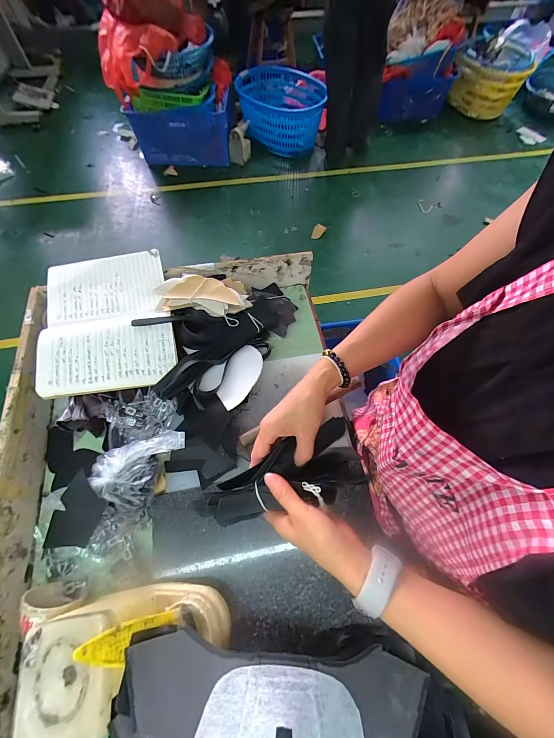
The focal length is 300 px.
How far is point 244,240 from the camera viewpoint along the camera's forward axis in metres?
1.90

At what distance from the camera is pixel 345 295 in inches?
67.98

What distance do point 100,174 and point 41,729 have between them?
2780mm

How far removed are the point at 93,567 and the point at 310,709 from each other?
0.34 metres

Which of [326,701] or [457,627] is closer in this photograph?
[457,627]

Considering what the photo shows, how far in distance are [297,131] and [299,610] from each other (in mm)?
2827

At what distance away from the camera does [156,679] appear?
0.953 feet

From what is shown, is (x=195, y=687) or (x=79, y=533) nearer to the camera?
(x=195, y=687)

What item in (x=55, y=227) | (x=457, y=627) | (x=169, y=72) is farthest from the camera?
(x=55, y=227)

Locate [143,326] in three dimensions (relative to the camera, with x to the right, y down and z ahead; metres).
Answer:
(-0.238, -0.075, 0.529)

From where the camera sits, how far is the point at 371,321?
14.52 inches

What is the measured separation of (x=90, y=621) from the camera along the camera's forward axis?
1.040 ft

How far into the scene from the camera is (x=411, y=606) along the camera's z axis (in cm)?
25.9

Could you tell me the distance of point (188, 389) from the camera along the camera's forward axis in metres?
0.53

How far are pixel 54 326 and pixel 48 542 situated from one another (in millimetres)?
345

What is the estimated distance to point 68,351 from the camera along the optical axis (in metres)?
0.49

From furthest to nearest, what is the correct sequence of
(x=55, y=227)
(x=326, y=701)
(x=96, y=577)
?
1. (x=55, y=227)
2. (x=96, y=577)
3. (x=326, y=701)

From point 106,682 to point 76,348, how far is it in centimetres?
42.8

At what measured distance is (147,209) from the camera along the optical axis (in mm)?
2036

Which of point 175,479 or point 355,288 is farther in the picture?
point 355,288

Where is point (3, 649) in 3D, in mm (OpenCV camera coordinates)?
(-349, 357, 380)

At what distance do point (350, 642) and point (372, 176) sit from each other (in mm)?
2753

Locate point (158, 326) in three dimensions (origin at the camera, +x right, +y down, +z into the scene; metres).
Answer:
(-0.214, -0.076, 0.537)
